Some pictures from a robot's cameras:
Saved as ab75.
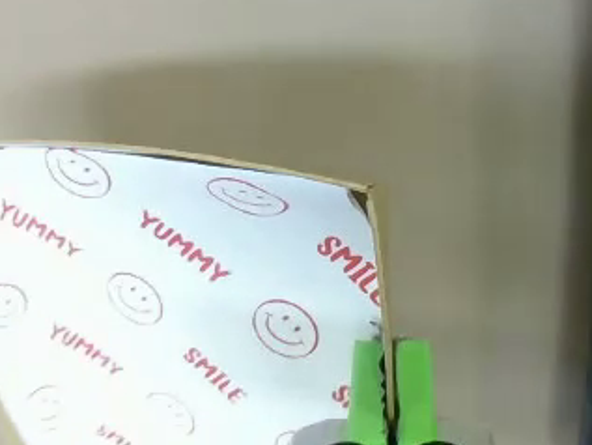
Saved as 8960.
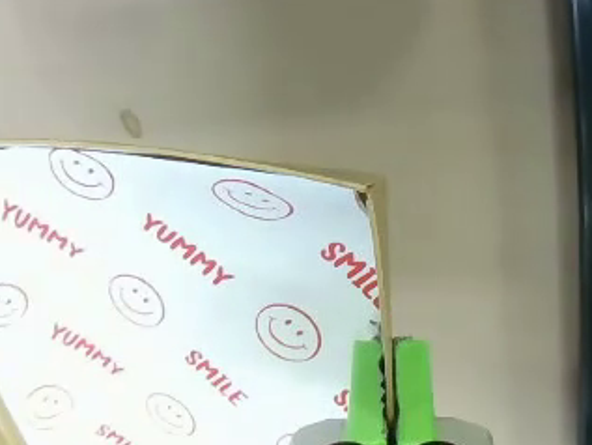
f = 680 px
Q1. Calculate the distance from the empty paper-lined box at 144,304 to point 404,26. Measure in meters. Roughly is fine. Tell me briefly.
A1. Around 0.20 m.

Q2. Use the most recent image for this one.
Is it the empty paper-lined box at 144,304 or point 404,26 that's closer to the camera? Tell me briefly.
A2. The empty paper-lined box at 144,304 is in front.

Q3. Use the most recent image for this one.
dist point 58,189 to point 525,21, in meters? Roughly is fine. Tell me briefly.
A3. Roughly 0.22 m.

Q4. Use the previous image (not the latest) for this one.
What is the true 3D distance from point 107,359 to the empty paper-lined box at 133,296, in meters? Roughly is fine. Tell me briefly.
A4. They're about 0.02 m apart.

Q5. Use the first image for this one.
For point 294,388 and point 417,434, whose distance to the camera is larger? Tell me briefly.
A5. It would be point 294,388.

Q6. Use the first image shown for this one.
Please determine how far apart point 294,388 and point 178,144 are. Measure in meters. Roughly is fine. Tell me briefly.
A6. Approximately 0.11 m.

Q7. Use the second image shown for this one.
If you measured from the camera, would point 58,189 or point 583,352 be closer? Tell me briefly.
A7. point 58,189

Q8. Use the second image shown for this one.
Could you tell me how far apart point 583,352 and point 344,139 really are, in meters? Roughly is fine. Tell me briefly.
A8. I'd say 0.16 m.

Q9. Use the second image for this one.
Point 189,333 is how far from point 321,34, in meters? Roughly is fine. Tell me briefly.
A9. I get 0.19 m.

